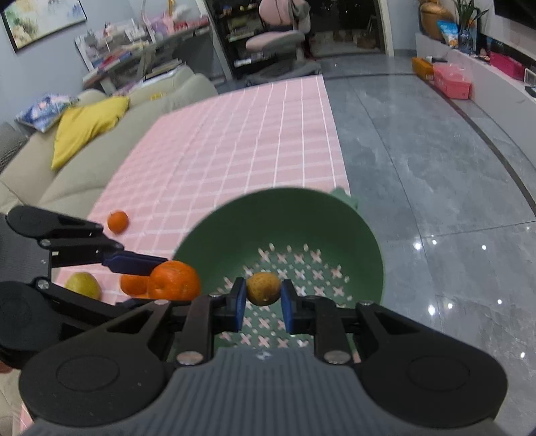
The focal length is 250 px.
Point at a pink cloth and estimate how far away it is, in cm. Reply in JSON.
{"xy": [241, 141], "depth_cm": 51.4}
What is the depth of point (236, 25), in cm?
189.3
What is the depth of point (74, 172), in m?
0.782
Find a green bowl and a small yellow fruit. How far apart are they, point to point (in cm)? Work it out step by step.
Green bowl: pixel (365, 231), depth ≈ 20.6 cm
Small yellow fruit: pixel (264, 288), depth ≈ 13.5 cm
Offset in the image plane ≈ 9.3 cm
Depth offset = 20.6 - 13.5 = 7.1 cm
Distance = √(offset in the image plane² + depth offset²) = √(9.3² + 7.1²) = 11.7 cm
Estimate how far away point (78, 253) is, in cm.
14.0
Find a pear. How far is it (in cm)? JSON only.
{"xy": [84, 285], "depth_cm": 30.5}
